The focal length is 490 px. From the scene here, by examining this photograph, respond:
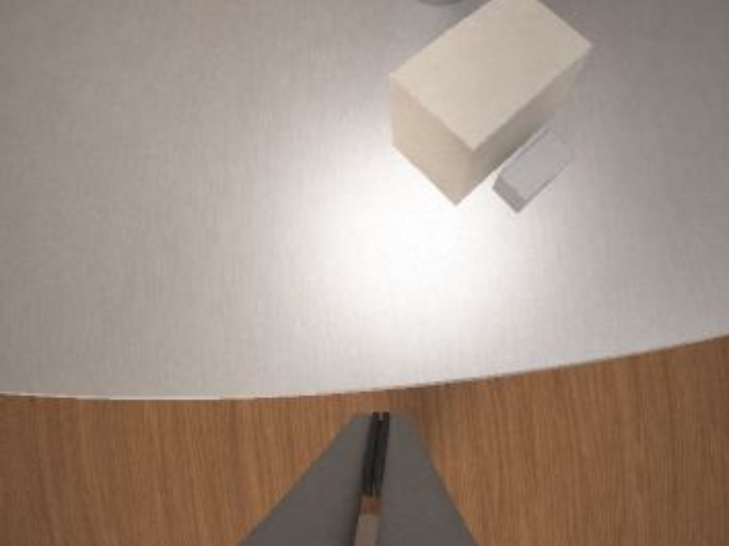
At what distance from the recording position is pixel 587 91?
0.31 m

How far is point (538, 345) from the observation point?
0.28m

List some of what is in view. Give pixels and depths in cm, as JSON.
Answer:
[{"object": "block", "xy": [532, 169], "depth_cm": 27.1}, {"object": "box", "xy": [482, 89], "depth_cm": 21.9}]

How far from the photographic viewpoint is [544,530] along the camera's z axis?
102.2 cm

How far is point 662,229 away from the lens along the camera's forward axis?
0.28m

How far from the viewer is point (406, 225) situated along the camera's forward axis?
11.79 inches

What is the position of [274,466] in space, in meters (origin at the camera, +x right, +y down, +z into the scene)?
(-0.222, 0.463, 1.106)

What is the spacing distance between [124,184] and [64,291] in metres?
0.09

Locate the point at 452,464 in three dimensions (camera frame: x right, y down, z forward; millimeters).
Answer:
(195, 449, 1073)

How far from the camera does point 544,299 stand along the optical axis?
28.4cm

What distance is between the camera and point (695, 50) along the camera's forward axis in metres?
0.30

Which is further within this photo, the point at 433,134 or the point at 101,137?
the point at 101,137

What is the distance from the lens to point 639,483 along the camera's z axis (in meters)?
1.02

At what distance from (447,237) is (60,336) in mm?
280

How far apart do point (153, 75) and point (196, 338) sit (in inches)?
8.05

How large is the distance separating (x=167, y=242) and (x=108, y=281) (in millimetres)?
54
